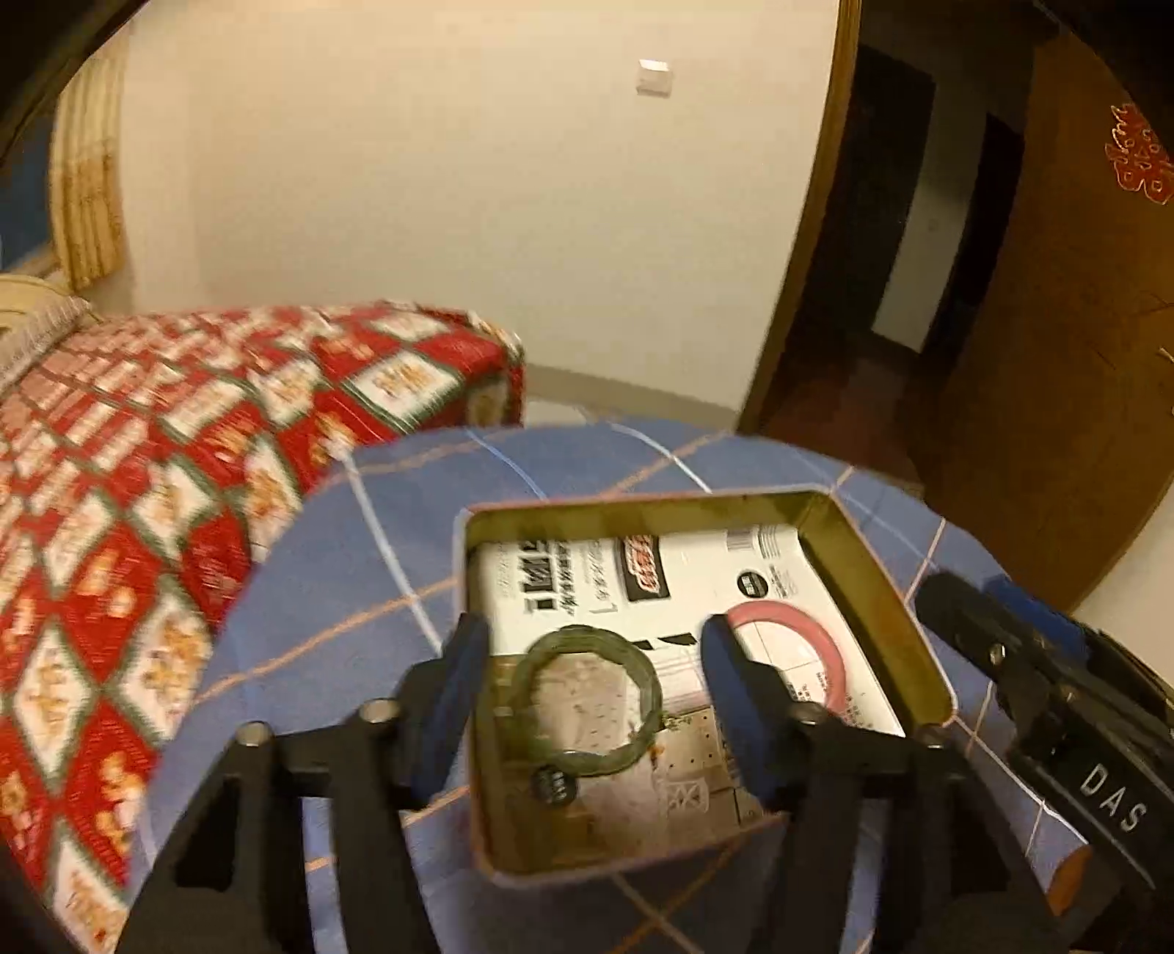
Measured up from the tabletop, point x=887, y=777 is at twelve centimetres.
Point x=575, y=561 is zero centimetres above the tabletop.
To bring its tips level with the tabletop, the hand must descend seven centimetres.
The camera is eighteen centimetres above the tabletop.
